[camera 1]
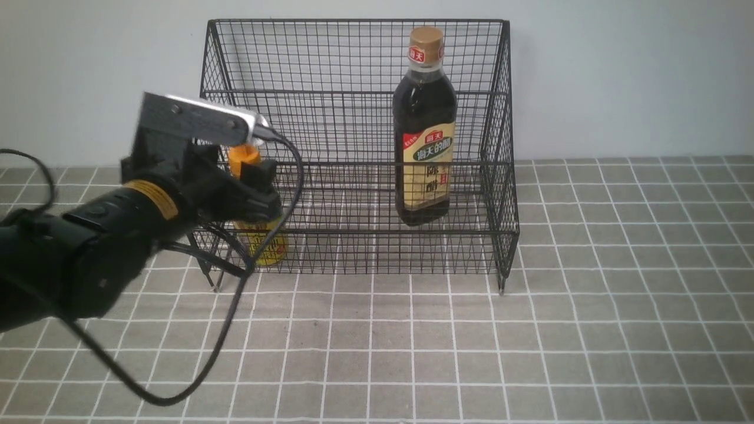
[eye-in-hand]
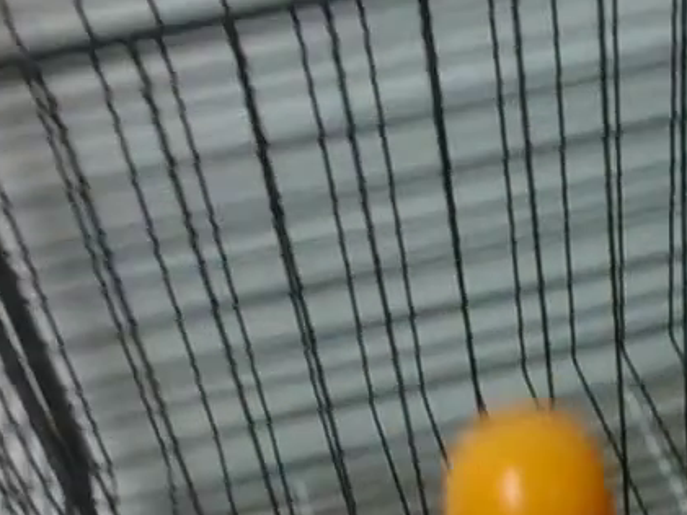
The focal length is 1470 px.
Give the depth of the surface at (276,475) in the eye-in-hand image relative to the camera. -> 0.391 m
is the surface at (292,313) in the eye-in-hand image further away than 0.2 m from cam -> yes
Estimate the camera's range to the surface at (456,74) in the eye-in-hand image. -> 0.326 m
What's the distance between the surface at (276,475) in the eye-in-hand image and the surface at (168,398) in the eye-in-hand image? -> 0.045 m
